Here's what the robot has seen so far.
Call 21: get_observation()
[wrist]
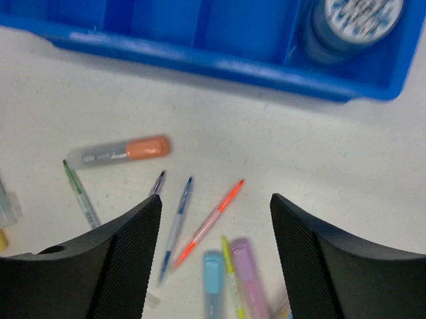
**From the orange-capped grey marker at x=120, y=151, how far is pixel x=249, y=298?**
Around 23.4 cm.

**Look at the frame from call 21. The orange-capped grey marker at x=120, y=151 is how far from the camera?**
Around 29.1 cm.

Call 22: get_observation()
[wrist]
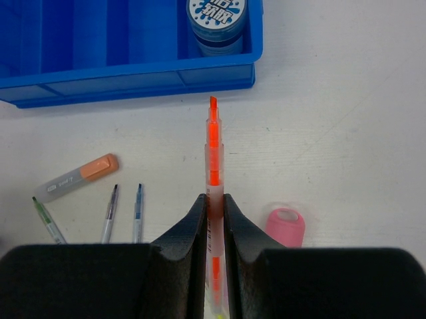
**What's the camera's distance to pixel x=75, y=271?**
Around 3.2 cm.

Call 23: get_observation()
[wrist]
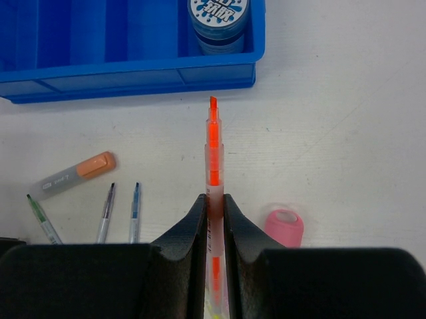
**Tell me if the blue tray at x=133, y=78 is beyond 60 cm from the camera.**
No.

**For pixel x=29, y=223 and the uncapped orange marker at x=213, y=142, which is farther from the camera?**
Pixel x=29, y=223.

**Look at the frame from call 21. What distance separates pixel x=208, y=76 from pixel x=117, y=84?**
Around 10.3 cm.

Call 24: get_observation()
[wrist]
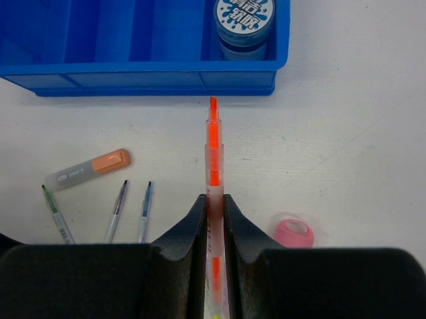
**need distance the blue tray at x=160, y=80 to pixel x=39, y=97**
Around 20.3 cm.

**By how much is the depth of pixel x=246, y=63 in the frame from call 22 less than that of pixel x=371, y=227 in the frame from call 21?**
4.8 cm.

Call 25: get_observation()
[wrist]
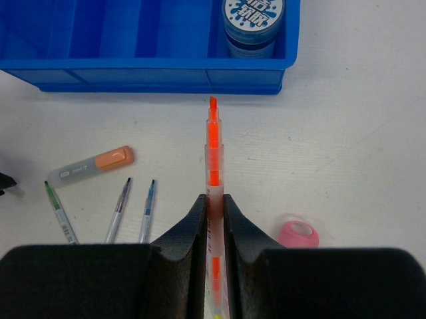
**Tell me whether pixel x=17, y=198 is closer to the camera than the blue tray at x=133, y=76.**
No.

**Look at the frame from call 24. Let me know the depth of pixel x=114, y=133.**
Around 35.2 cm.

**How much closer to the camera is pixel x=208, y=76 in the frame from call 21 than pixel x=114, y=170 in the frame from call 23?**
5.1 cm.

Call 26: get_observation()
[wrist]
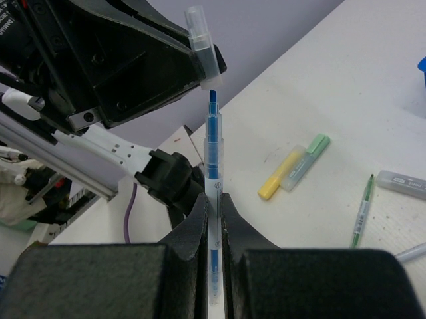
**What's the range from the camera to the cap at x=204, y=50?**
Around 11.0 cm.

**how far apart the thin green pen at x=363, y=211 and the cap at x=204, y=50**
Around 33.0 cm.

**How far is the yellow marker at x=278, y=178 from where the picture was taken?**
Around 45.3 cm.

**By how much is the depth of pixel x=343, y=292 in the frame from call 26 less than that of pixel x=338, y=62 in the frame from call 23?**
29.3 cm.

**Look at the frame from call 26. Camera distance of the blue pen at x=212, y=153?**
Around 12.5 cm.

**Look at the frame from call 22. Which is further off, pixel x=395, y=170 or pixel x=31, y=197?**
Pixel x=31, y=197.

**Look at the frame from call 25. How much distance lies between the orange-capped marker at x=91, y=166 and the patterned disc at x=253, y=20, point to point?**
Around 25.6 cm.

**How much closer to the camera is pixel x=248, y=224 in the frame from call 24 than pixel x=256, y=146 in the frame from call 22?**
23.0 cm.

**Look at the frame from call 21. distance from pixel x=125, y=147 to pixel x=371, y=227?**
Around 29.8 cm.

